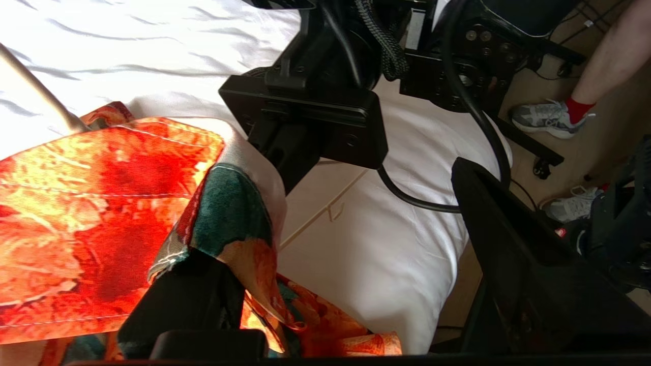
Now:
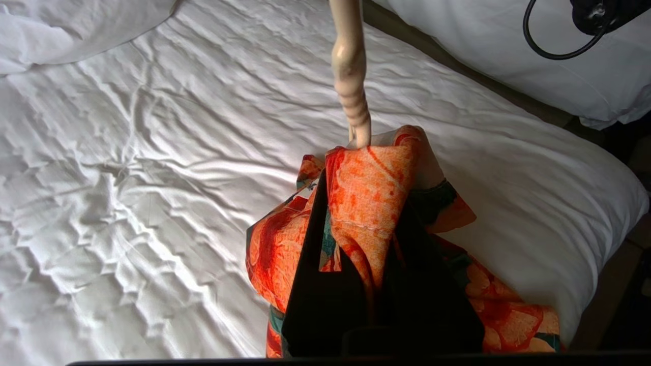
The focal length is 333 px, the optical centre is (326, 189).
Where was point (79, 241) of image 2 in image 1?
out of view
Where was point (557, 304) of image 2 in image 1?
[409, 317]
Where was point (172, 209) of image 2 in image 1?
out of view
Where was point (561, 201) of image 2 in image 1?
[416, 179]
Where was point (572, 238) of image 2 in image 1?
[427, 226]
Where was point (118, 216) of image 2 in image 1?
out of view
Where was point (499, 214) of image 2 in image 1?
[341, 210]
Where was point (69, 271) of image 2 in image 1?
out of view
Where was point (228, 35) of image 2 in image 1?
out of view
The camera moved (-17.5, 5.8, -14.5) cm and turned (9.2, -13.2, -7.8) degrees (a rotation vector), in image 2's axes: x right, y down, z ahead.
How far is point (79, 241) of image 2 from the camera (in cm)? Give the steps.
Same point in image 1: out of view, so can't triangulate
Estimated depth ≈ 51.5 cm
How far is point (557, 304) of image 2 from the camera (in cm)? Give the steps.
Same point in image 1: (409, 317)
Lens distortion: small
Without the rotation = (409, 317) rotated by (-9.2, 13.2, 7.8) degrees = (482, 416)
Disparity in y = 416 - 304 = 112 px
Pixels from centre = 416 - 189 = 227 px
Depth = (focal length × move down - pixels from centre × move ahead) / disparity = (333 × 5.8 - 227 × (-14.5)) / 112 = (1931.4 - (-3291.5)) / 112 = 5222.9 / 112 = 46.6 cm
